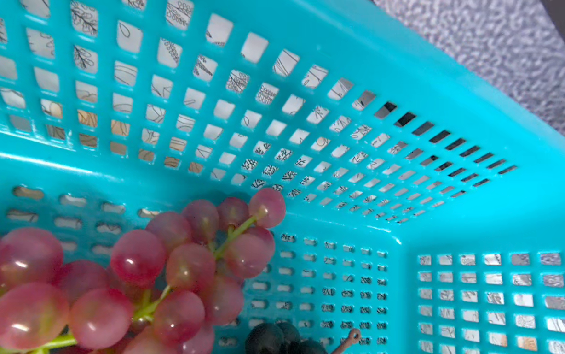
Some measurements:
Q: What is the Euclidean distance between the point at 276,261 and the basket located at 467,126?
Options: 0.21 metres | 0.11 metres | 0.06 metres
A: 0.11 metres
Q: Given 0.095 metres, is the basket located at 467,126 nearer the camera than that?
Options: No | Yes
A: No
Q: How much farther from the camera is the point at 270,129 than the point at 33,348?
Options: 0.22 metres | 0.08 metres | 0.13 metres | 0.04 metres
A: 0.04 metres
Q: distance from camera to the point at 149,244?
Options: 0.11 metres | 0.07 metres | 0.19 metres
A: 0.11 metres
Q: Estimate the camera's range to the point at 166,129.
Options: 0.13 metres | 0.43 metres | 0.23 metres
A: 0.13 metres
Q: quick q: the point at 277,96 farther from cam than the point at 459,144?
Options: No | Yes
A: No
